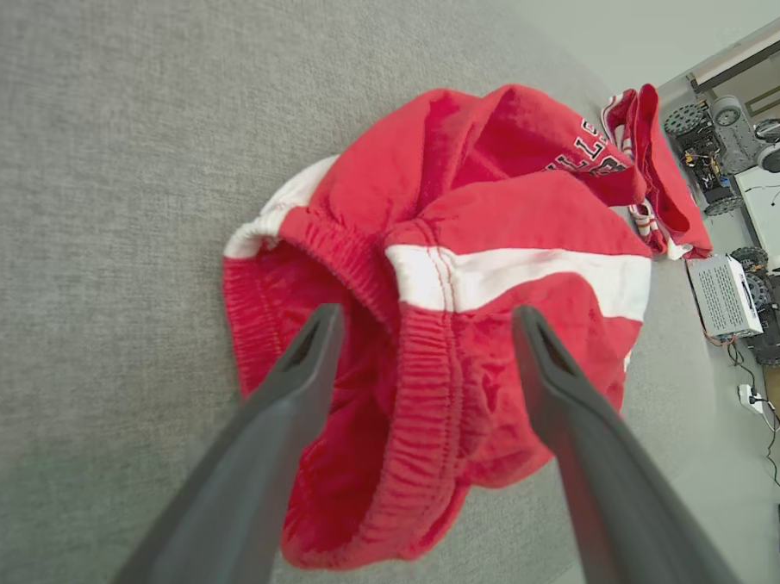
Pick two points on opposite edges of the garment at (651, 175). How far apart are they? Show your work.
Real size ≈ 18.7 cm
Edge pixels: (622, 94), (681, 257)
Size in pixels = √((681 - 622)² + (257 - 94)²) = 173 px
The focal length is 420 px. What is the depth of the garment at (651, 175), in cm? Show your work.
Depth = focal length × real size / size in pixels = 420 × 18.7 / 173 = 45.4 cm
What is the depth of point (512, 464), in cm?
11.8
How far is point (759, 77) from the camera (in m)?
3.413
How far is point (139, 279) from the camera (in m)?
0.122
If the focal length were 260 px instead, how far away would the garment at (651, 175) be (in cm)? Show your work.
Depth = focal length × real size / size in pixels = 260 × 18.7 / 173 = 28.1 cm
